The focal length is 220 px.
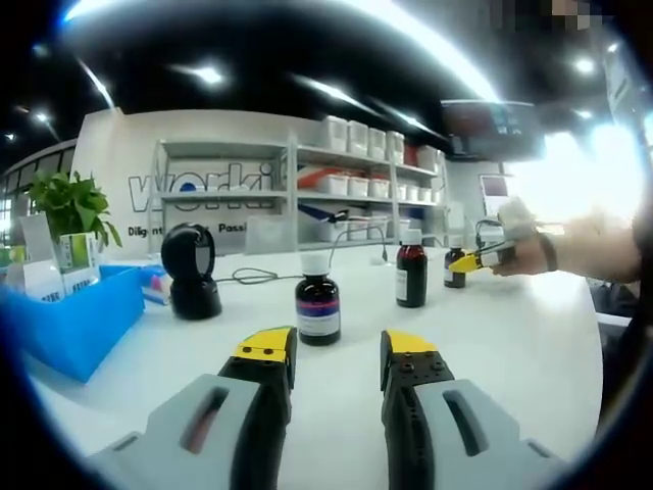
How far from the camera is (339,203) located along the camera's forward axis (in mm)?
2964

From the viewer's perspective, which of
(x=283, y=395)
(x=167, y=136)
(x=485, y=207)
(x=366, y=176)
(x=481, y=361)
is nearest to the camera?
(x=283, y=395)

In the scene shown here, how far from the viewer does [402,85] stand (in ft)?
9.138

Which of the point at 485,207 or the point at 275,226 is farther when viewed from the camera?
the point at 275,226

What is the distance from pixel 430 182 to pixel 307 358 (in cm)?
417.8

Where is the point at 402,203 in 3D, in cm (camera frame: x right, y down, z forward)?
(103.6, -55.8, 308.6)

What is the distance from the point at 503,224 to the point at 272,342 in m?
0.407

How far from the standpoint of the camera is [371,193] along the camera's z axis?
9.023 feet

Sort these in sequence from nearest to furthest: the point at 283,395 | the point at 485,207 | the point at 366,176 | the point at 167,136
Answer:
the point at 283,395, the point at 485,207, the point at 167,136, the point at 366,176

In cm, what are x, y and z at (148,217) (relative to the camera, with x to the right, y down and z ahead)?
(-166.1, -20.8, 141.1)

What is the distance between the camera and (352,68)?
241.0cm

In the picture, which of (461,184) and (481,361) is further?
(461,184)

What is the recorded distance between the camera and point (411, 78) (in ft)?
8.360

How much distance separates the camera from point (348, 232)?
8.300 ft

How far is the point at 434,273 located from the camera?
519 millimetres

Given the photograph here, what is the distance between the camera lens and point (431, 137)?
380.7cm

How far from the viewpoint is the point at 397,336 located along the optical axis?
0.095m

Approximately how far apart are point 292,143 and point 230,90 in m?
1.399

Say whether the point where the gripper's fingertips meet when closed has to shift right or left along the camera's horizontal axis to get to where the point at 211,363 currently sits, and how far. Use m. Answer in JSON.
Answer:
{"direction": "left", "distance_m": 0.111}

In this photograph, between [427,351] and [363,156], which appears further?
[363,156]

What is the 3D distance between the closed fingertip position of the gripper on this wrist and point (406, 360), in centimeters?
5.9

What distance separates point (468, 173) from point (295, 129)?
3.539 m

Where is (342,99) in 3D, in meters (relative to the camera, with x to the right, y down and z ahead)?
(0.146, -2.228, 2.888)

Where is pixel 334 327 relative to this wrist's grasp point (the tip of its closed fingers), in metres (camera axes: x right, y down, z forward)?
(0.004, 0.038, 0.085)

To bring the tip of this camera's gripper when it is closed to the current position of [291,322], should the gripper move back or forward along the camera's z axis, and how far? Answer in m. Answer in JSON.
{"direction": "forward", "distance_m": 0.144}

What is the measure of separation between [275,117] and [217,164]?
1072 millimetres

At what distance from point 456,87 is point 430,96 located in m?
0.579
